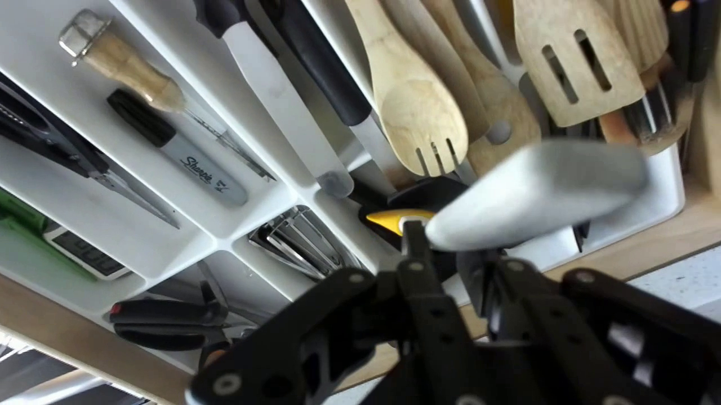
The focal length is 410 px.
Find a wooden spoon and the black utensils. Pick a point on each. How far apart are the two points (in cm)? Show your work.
Wooden spoon: at (419, 107), depth ≈ 29.9 cm
Black utensils: at (431, 193), depth ≈ 36.6 cm
Gap across the image ≈ 6.4 cm
Depth gap = 36.6 − 29.9 = 6.7 cm
Straight-line distance = √(gap across the image² + depth gap²) = √(6.4² + 6.7²) = 9.3 cm
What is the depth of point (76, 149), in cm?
32.8
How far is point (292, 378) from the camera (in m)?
0.085
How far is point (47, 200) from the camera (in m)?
0.355
